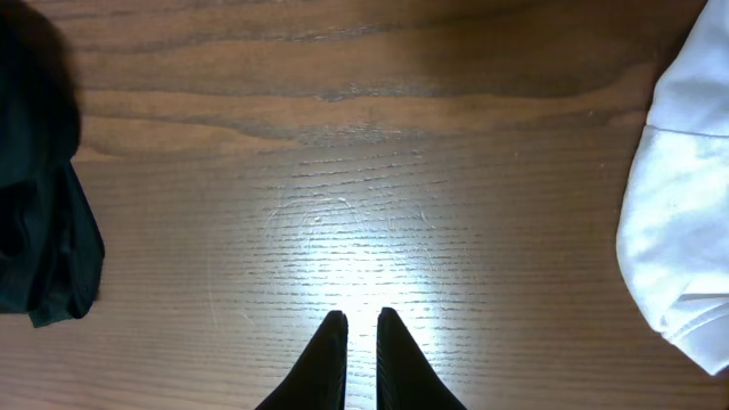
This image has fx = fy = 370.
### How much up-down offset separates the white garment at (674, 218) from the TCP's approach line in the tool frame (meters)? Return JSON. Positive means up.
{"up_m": 0.003}

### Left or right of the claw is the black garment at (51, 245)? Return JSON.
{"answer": "left"}

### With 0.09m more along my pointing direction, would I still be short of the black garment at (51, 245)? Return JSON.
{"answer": true}

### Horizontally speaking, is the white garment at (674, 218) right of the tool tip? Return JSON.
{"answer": true}

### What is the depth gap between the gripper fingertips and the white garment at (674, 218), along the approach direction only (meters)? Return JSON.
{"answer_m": 0.064}

